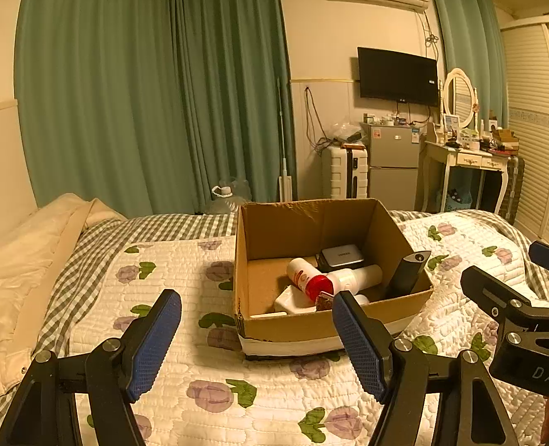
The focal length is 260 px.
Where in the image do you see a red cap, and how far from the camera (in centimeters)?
[319,287], 31.6 centimeters

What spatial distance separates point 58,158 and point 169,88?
48.17 inches

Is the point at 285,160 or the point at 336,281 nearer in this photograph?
the point at 336,281

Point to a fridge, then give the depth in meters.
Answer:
(394, 167), 1.669 meters

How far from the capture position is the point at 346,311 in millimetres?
102

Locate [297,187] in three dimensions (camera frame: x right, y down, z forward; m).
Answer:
(0.204, -0.316, 2.239)

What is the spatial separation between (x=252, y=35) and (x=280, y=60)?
343mm

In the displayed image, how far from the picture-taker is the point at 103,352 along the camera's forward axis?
0.065 metres

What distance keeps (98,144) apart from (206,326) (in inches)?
47.55

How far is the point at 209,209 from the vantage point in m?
1.635

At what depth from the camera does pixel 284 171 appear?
7.228 feet

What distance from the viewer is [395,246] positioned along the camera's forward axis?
0.328m

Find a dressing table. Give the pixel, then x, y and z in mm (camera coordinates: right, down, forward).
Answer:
(469, 159), at (1471, -476, 1466)

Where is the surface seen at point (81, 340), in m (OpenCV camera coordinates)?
(-0.259, 0.161, 0.246)

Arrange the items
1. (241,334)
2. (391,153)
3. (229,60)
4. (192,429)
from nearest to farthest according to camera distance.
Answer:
(192,429), (241,334), (391,153), (229,60)

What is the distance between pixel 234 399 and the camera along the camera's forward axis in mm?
212

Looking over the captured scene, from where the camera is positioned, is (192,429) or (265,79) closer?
(192,429)

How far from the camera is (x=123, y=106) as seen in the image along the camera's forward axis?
1169mm

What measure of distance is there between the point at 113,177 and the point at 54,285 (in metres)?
0.998

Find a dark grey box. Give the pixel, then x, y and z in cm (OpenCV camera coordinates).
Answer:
(342, 257), at (10.3, 5.1, 37.4)

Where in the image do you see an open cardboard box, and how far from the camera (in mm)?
(265, 323), 217 mm

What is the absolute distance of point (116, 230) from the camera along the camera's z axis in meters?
0.559

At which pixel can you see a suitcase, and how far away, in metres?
[344,172], 1.693 metres
